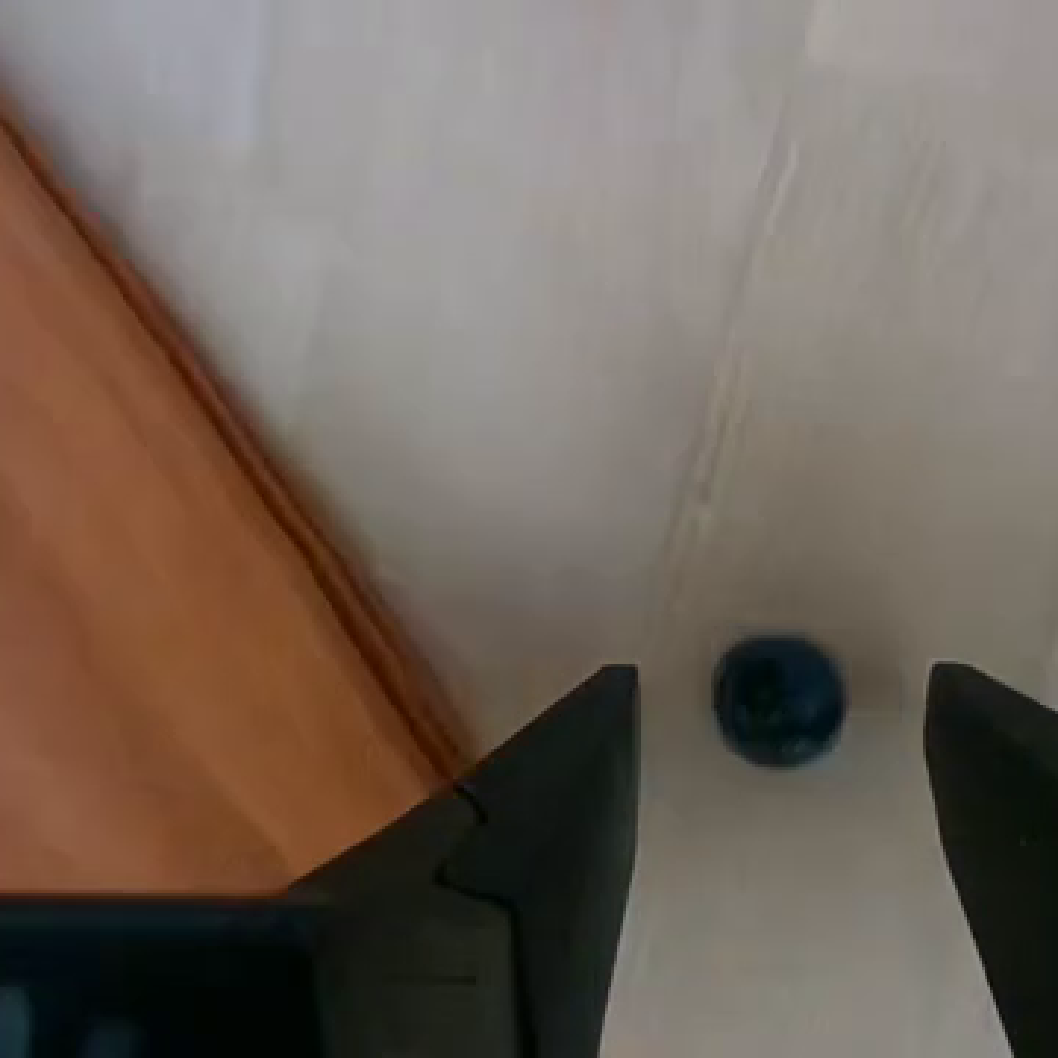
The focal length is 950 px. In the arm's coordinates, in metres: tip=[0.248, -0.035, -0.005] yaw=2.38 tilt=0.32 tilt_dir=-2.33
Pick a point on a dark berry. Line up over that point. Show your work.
Dark berry: at (774, 700)
Where the gripper would land: (753, 687)
Error right in the picture: about 0.003 m
Error up in the picture: about -0.002 m
Picture right, in the arm's axes = (cos(yaw), sin(yaw)) = (cos(2.38), sin(2.38)) = (-0.724, 0.690)
Picture up, in the arm's axes = (-sin(yaw), cos(yaw)) = (-0.690, -0.724)
Move = error right * picture right + error up * picture up = 0.003 * (-0.724, 0.690) + (-0.002) * (-0.690, -0.724) = (-0.001, 0.004) m
New position = tip + move = (0.248, -0.035) + (-0.001, 0.004) = (0.247, -0.031) m
Distance to move = sqrt((-0.001)^2 + 0.004^2) = 0.004 m
Lined up before the move (within 0.02 m)? 0.004 < 0.02, so yes
